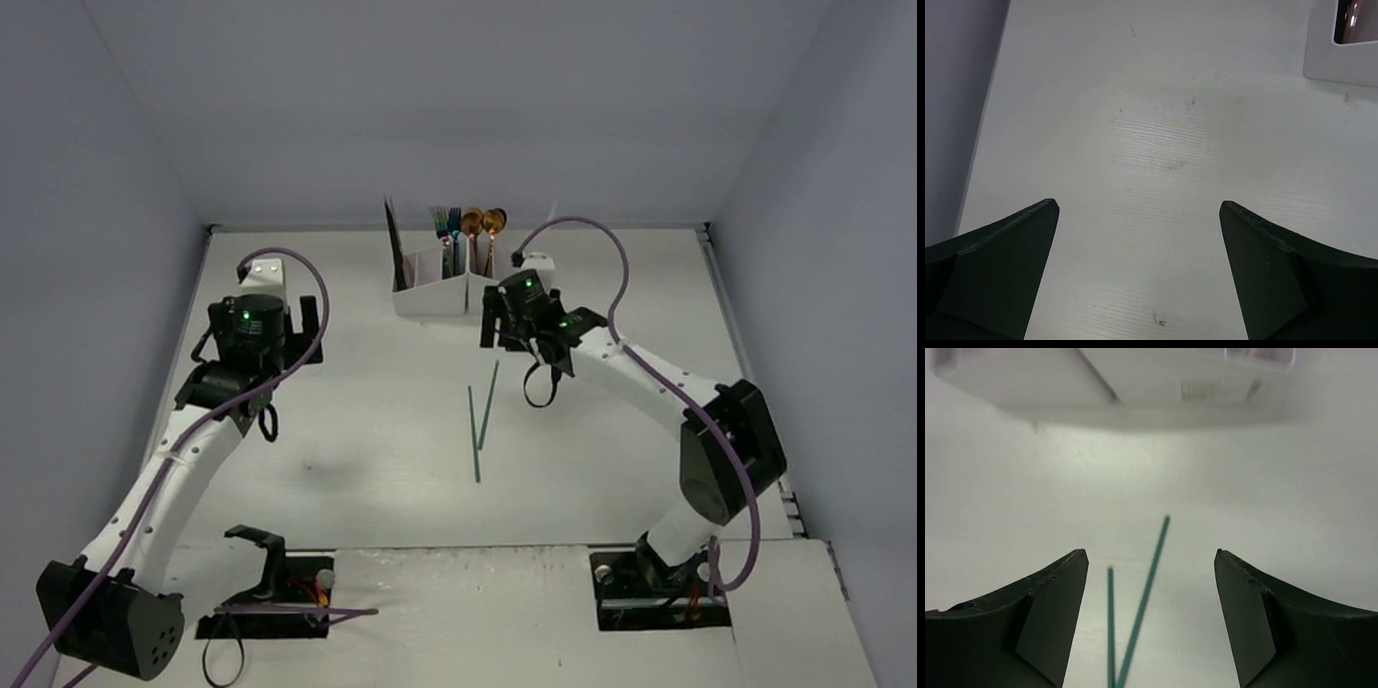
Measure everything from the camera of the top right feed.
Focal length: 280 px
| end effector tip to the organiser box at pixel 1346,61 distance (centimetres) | 30 |
